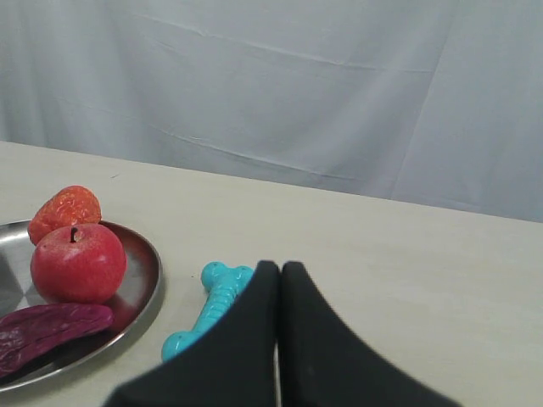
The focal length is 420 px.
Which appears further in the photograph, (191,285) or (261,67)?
(261,67)

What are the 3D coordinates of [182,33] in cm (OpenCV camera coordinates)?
(-20.5, -35.8, 98.5)

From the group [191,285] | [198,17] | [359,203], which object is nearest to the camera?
[191,285]

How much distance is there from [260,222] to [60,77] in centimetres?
73.7

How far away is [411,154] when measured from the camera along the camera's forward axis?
1.008m

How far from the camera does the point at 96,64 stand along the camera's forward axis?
103.1 cm

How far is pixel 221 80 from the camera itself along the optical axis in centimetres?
101.8

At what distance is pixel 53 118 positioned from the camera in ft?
3.513

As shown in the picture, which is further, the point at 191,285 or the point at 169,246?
the point at 169,246

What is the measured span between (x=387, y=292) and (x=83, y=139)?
92.4 cm

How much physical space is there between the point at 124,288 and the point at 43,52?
0.798 meters

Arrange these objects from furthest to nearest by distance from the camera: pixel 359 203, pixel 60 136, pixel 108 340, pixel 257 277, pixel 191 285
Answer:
pixel 60 136, pixel 359 203, pixel 191 285, pixel 108 340, pixel 257 277

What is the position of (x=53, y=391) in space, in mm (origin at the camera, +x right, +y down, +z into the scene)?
(-166, 157, 322)

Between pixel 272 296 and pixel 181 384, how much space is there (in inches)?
1.52

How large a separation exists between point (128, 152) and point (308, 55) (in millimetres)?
540

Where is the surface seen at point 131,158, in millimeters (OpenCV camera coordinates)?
(-376, -76, 1138)

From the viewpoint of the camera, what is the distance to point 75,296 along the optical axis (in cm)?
37.1

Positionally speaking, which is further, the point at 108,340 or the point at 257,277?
the point at 108,340

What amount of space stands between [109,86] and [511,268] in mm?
951

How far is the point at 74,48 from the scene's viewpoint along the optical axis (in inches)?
39.53

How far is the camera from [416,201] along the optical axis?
3.455 feet

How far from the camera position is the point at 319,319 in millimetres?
85

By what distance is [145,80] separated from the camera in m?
1.043
